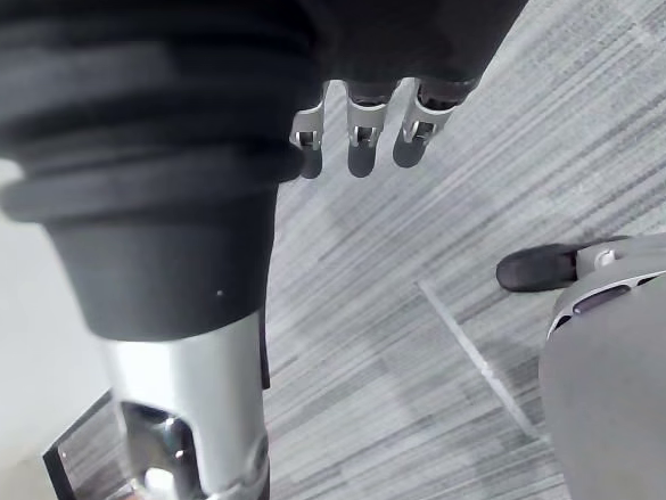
Q: distance the surface at column 59, row 461 and the surface at column 211, row 255
Use m. Leave out the unit.
A: 1.629
Q: Work out how far the surface at column 59, row 461 is from the camera's viewpoint. Use m. Leave out the unit.
A: 1.149
Q: Say the depth of the surface at column 211, row 255. Use m. Leave out the unit.
A: 0.056
Q: What distance is the surface at column 499, row 80 from the camera at in m? Leave out the unit.
A: 0.556
Q: Give the depth of the surface at column 504, row 254 relative to the camera. Use m. Leave out the unit.
A: 0.554
